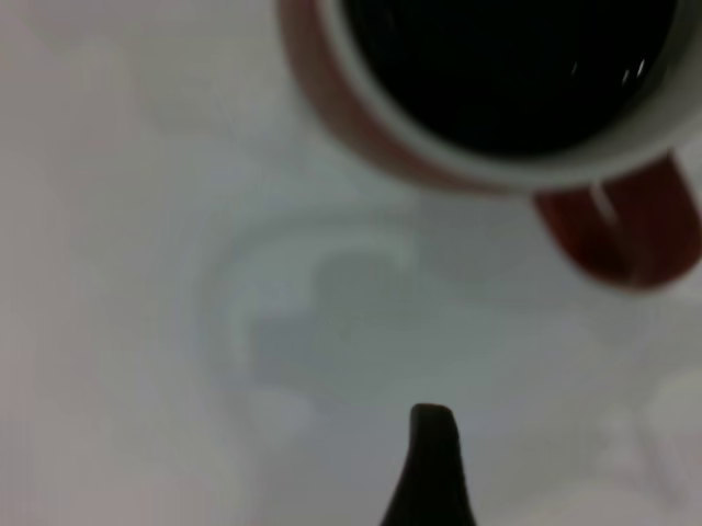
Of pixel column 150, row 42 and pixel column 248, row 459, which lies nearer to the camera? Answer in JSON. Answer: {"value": "pixel column 150, row 42"}
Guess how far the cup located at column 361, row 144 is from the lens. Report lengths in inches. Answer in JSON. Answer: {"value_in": 8.4}
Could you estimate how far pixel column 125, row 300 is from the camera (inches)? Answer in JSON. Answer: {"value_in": 8.7}
